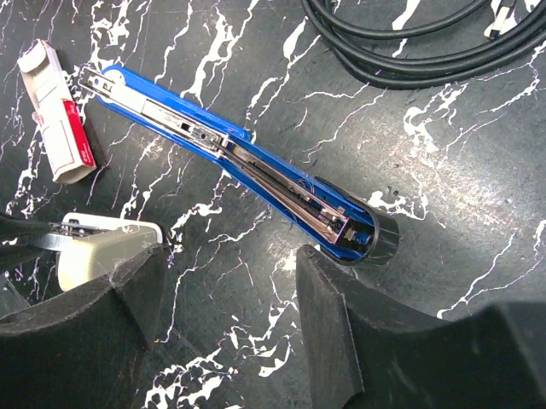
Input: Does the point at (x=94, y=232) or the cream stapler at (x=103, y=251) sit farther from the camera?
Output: It's the point at (x=94, y=232).
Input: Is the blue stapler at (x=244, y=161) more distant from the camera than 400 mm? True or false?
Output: False.
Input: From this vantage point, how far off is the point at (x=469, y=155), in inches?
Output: Somewhere near 9.1 in.
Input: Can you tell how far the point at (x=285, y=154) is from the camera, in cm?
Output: That's 26.7 cm.
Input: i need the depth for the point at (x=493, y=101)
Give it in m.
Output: 0.226 m from the camera.
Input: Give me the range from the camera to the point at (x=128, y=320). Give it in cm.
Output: About 9.8 cm.
